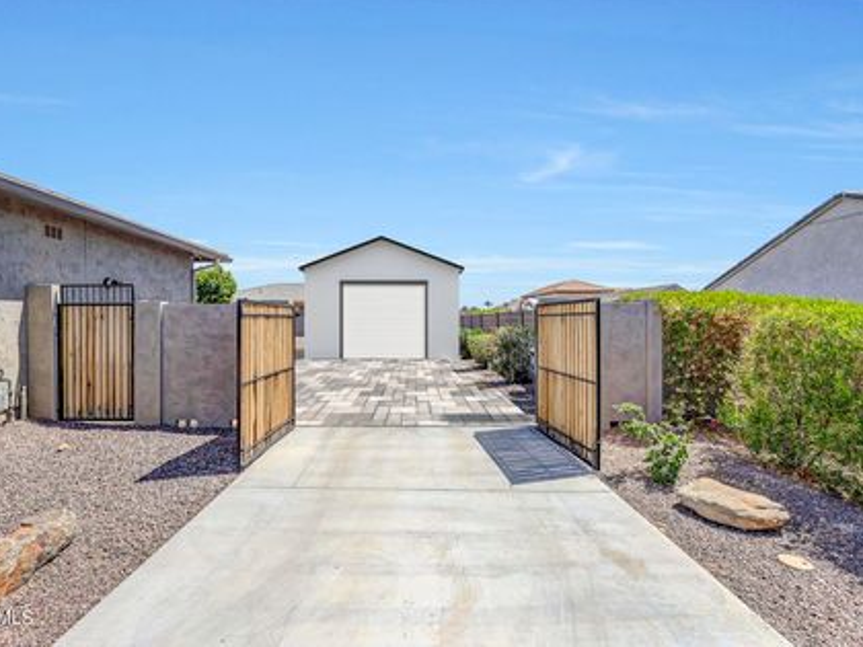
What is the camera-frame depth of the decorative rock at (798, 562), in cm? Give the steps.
Edges: (776, 557), (814, 566)
Real size across the line of sight ≈ 26.4 cm
Size in the image = √((814 − 776)² + (566 − 557)²) = 39 px
Focal length ≈ 540 px
Depth = focal length × real size ÷ size in the image = 540 × 26.4 ÷ 39 = 365.5 cm
